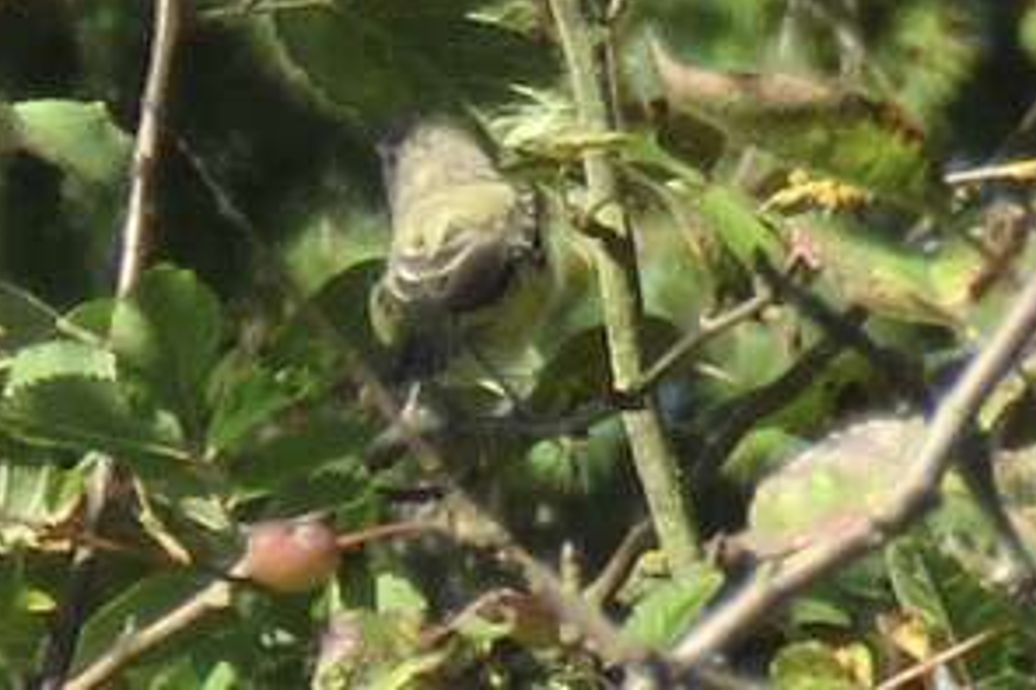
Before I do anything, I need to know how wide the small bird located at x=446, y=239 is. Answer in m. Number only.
0.04
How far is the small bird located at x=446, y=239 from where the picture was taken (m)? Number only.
1.59
